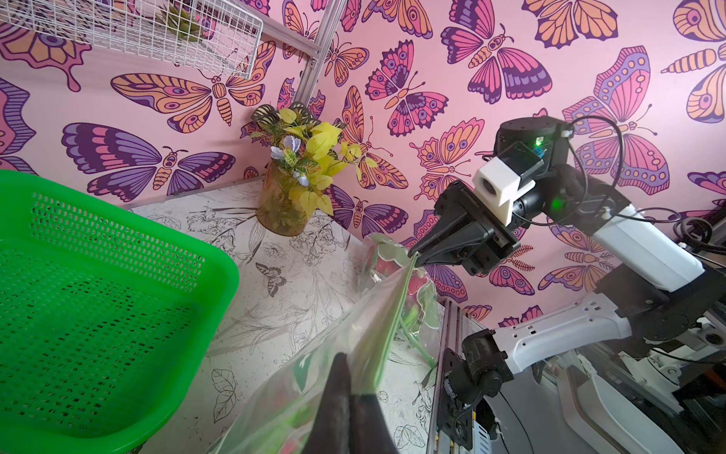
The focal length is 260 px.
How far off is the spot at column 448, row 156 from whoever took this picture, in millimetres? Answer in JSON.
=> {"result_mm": 739}
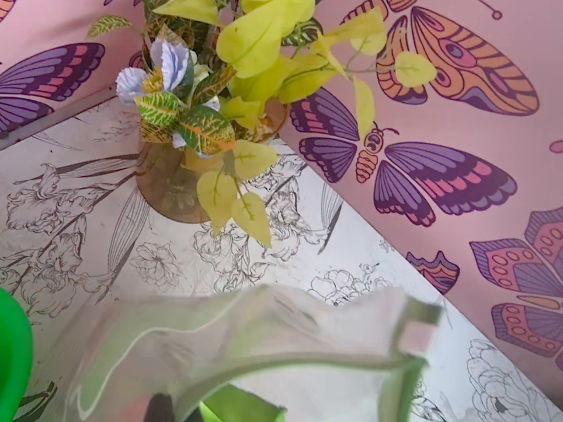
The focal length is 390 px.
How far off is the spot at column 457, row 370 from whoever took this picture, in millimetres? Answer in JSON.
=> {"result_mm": 568}
